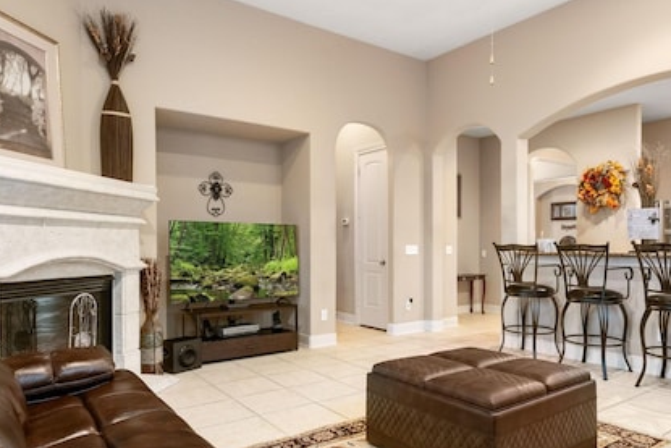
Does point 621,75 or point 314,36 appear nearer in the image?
point 621,75

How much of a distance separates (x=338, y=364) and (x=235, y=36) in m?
3.38

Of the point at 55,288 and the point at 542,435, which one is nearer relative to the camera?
the point at 542,435

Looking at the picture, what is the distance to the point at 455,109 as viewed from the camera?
6036mm

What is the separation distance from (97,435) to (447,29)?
17.0 feet

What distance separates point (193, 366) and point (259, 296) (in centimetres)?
97

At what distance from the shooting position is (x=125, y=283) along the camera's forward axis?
403cm

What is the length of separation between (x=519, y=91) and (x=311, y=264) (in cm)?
290

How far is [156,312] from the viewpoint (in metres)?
4.46

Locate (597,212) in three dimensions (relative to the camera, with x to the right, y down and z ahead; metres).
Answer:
(3.71, -0.16, 6.72)

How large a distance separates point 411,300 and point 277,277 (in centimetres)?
195

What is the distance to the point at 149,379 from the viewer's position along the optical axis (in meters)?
4.16

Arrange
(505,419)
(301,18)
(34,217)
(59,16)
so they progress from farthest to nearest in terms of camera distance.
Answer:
(301,18)
(59,16)
(34,217)
(505,419)

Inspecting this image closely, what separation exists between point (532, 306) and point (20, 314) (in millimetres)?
4331

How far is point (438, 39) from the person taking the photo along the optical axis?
19.1ft

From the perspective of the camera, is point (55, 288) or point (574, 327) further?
point (574, 327)

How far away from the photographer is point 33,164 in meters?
3.34

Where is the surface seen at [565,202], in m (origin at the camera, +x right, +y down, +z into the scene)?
(4.37, -0.40, 9.08)

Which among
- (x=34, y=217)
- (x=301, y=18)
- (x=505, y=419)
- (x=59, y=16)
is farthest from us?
(x=301, y=18)

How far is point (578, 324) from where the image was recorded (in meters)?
4.68

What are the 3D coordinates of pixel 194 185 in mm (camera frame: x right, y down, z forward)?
(-1490, -410, 5459)

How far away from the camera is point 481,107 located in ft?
18.5

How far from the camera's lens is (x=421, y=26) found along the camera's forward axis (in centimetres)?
547
